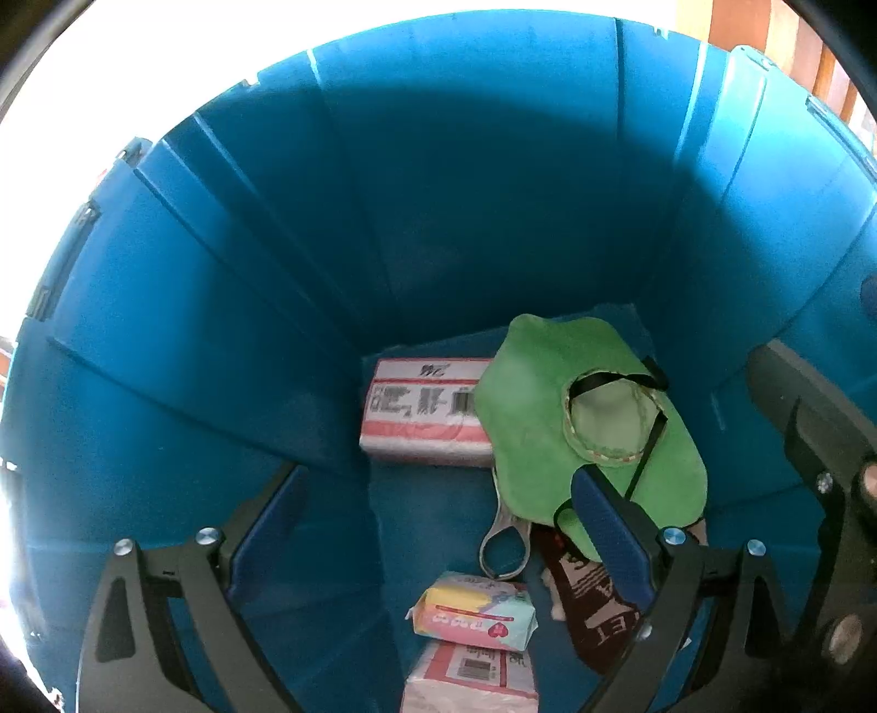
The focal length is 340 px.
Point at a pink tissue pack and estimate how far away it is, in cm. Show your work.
Position in the image: (425, 412)
Endpoints: (363, 412), (474, 412)
Size in pixels = 474 - 363 = 111 px
Actual size ≈ 9.6 cm
Depth = focal length · actual size / size in pixels = 340 · 9.6 / 111 = 29.4 cm
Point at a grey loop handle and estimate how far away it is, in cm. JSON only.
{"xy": [505, 543], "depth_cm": 25.7}
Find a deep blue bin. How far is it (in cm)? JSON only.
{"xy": [231, 307], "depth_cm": 16.5}
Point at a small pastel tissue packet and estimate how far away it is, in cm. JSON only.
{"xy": [474, 609], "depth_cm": 18.4}
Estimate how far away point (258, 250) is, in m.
0.19
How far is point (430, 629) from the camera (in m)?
0.18
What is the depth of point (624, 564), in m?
0.07
